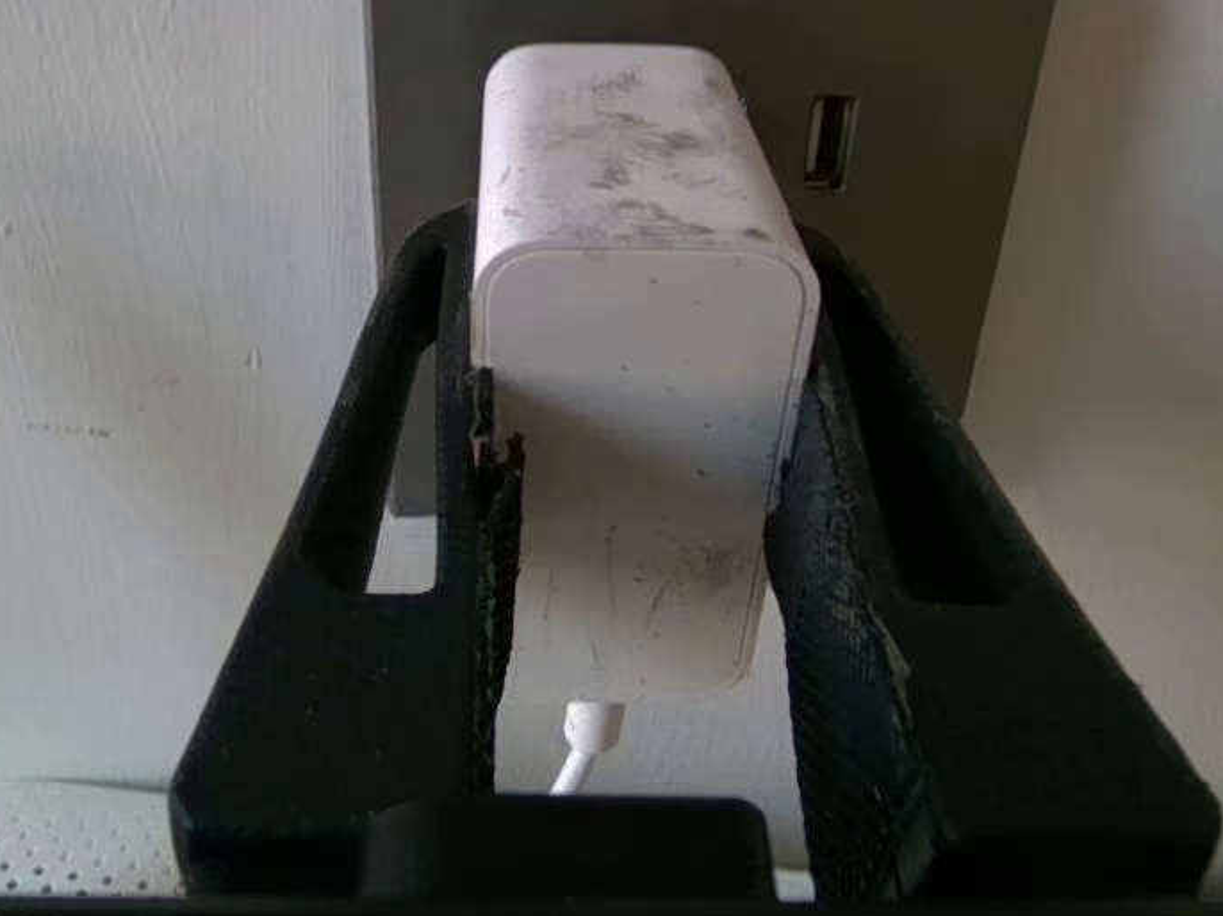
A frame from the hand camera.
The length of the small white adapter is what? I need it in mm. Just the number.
73
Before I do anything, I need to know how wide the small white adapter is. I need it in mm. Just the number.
28
